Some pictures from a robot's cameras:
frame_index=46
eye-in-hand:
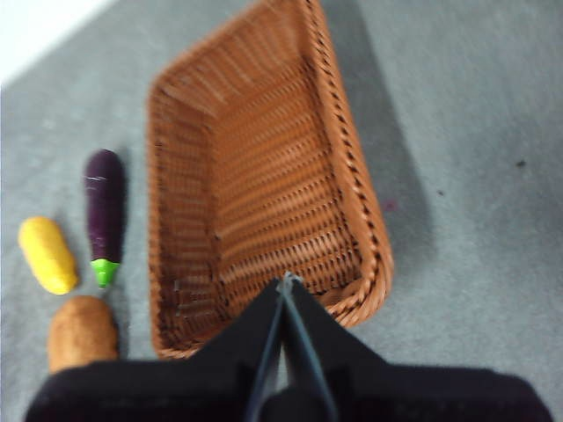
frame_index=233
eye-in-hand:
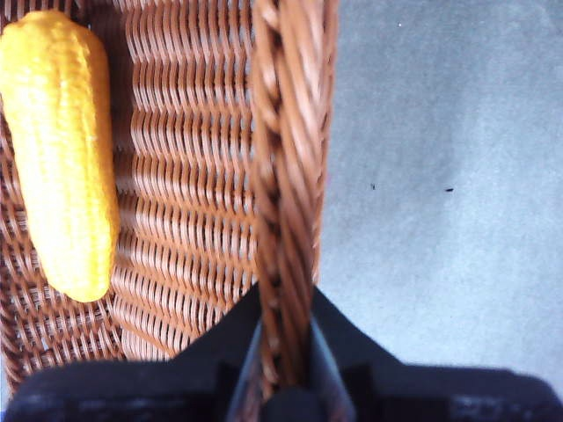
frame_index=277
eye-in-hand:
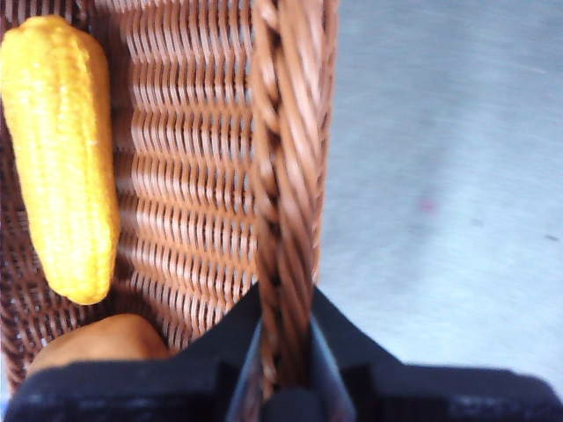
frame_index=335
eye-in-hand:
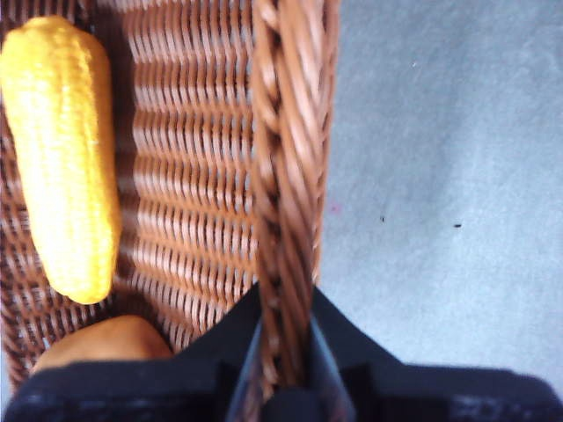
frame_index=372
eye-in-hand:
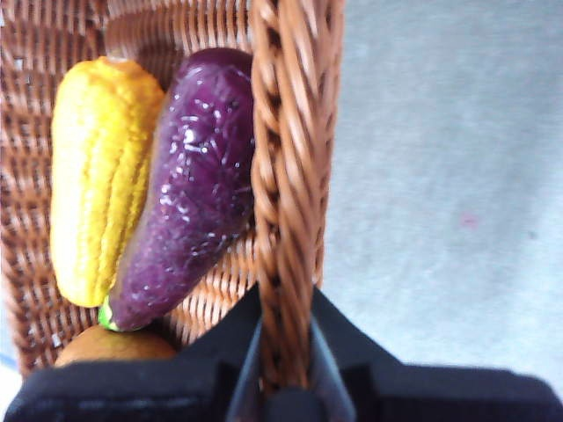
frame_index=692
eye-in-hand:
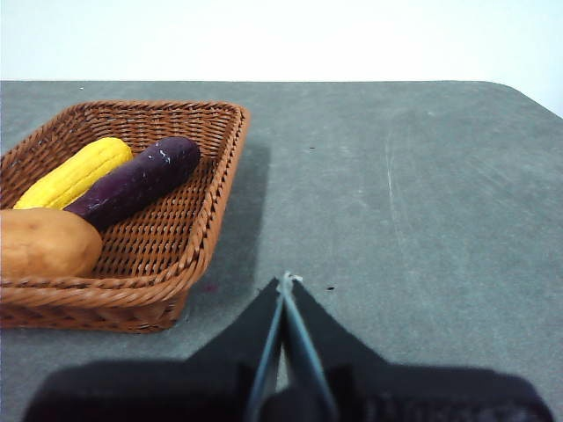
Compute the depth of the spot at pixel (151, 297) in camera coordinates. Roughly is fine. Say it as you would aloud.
Twenty centimetres.
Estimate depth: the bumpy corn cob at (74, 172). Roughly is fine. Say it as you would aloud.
Thirty-three centimetres.
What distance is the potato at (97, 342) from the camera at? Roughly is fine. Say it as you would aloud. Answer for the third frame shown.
Twenty centimetres.
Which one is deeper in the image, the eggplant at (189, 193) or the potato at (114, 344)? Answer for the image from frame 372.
The potato.
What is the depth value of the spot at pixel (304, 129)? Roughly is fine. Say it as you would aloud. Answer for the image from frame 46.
Thirty-five centimetres.
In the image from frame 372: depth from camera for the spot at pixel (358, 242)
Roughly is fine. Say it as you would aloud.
Thirty centimetres.
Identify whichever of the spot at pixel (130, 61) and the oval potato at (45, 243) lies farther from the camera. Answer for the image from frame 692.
The spot at pixel (130, 61).
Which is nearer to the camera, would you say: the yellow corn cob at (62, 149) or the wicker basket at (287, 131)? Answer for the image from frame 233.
The wicker basket.
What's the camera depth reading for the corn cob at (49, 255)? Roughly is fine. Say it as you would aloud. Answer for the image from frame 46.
Forty-six centimetres.
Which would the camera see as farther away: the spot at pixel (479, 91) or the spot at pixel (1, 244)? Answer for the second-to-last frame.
The spot at pixel (479, 91).
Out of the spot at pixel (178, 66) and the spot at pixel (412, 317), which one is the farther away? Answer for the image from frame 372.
The spot at pixel (412, 317).
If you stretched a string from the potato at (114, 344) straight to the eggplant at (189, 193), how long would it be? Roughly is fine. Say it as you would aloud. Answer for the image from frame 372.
Eleven centimetres.
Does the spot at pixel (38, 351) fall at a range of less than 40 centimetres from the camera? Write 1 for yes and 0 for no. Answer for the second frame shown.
1
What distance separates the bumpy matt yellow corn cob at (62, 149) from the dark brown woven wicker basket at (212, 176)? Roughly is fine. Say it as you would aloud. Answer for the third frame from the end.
Seven centimetres.
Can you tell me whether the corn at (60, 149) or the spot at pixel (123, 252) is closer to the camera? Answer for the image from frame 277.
The corn at (60, 149).
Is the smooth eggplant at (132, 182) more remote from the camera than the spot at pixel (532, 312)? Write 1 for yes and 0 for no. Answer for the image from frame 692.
1
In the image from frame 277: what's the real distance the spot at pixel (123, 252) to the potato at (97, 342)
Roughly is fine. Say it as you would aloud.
Five centimetres.
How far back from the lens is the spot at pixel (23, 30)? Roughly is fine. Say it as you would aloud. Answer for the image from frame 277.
Seventeen centimetres.
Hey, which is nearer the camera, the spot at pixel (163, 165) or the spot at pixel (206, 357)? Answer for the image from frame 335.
The spot at pixel (206, 357).
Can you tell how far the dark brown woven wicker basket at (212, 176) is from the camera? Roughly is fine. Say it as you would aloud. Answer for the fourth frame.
Eighteen centimetres.
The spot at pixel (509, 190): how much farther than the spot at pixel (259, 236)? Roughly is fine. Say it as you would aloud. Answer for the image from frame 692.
Six centimetres.
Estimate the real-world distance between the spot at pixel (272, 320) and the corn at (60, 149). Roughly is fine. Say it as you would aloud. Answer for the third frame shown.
Fourteen centimetres.
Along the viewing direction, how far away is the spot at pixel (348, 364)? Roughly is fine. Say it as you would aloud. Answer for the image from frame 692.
Eight centimetres.
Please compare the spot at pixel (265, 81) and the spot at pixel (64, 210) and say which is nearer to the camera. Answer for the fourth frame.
The spot at pixel (265, 81).
